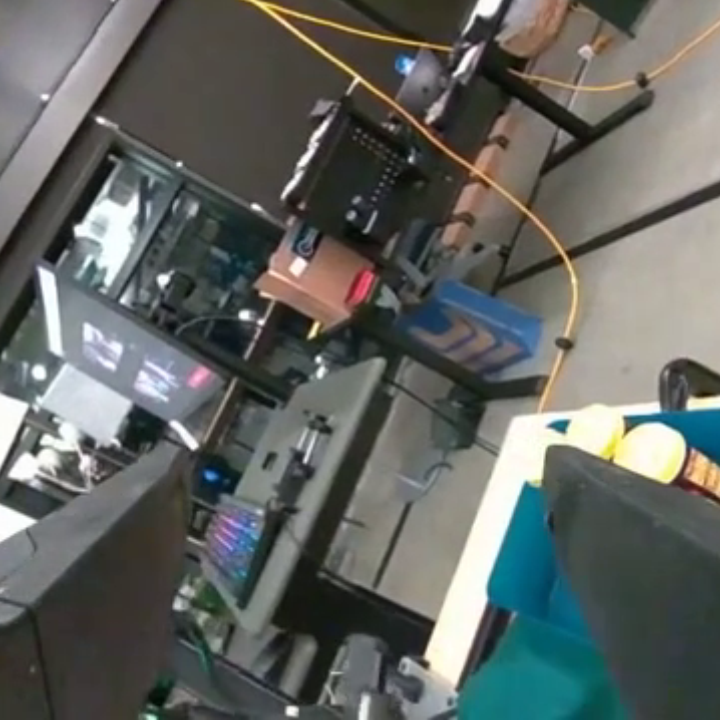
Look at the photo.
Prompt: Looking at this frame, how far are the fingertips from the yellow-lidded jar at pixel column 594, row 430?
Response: 43.7 cm.

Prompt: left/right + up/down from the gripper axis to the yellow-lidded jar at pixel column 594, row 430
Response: 20.4 cm to the right / 16.7 cm down.

